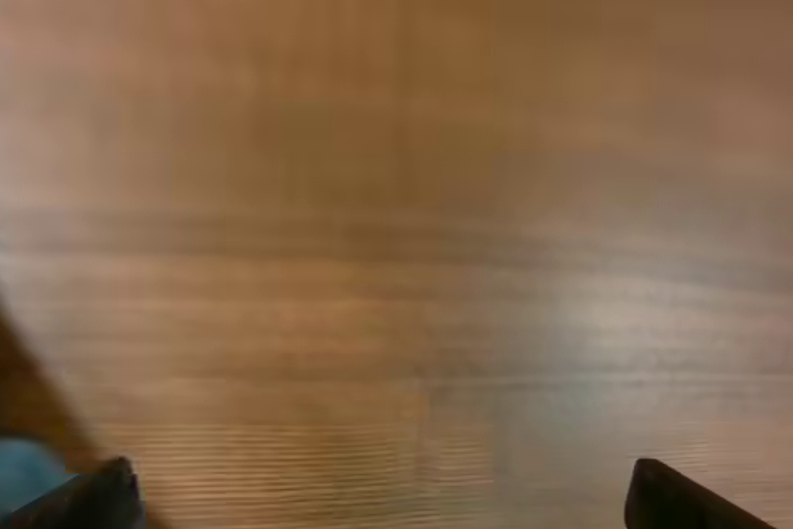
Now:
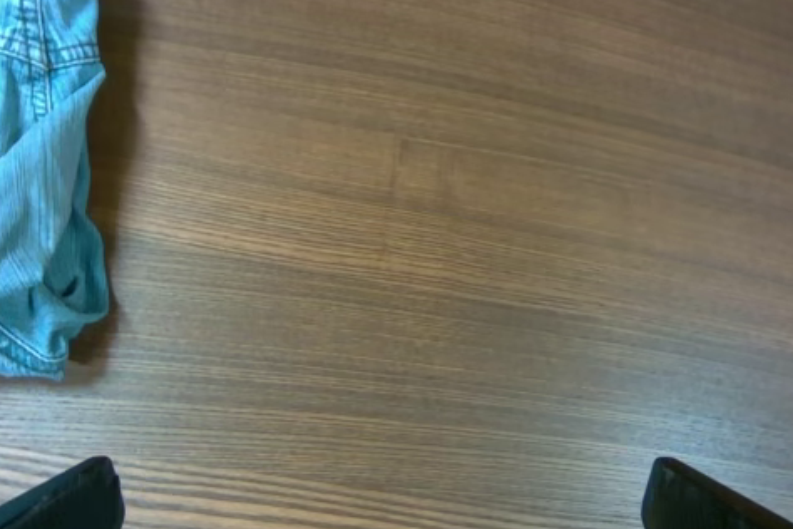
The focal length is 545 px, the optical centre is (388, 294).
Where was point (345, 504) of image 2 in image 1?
out of view
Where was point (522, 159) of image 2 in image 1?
[600, 379]
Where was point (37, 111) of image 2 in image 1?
out of view
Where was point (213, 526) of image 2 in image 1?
out of view
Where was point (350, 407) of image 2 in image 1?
out of view
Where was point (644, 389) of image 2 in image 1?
out of view
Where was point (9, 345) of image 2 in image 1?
out of view
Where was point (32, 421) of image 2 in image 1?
out of view
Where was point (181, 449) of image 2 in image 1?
out of view
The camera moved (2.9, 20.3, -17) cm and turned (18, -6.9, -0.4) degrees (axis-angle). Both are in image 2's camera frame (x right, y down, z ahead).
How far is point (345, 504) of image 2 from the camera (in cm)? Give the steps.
Match in image 1: out of view, so can't triangulate
Depth by eye ≈ 29.3 cm
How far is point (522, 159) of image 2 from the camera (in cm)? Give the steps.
Match in image 1: (600, 379)
Lens distortion: small
Corrected for the turn = (600, 379) rotated by (-18, 6.9, 0.4) degrees = (708, 584)
Shift in y = 584 - 159 = 425 px
Pixels from centre = 584 - 294 = 290 px
Depth = (focal length * move down - pixels from centre * move ahead) / shift = (545 * 20.3 - 290 * (-17)) / 425 = (11063.5 - (-4930)) / 425 = 15993.5 / 425 = 37.6 cm
